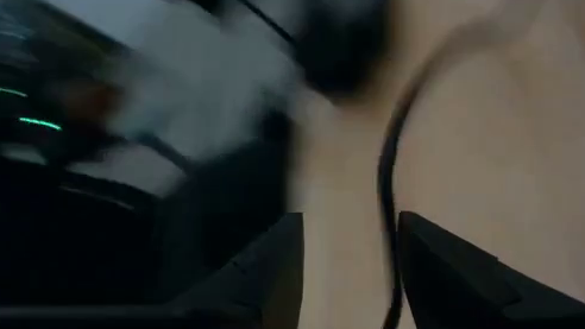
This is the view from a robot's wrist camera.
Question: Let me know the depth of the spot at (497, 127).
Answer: 9 in

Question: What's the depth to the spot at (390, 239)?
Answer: 10 in

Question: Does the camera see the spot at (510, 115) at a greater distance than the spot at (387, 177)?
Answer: no

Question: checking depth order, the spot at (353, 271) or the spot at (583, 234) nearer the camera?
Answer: the spot at (583, 234)

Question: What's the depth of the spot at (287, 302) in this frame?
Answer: 3 in

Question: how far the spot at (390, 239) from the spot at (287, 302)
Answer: 7 in

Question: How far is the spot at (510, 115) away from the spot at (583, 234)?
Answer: 3 in

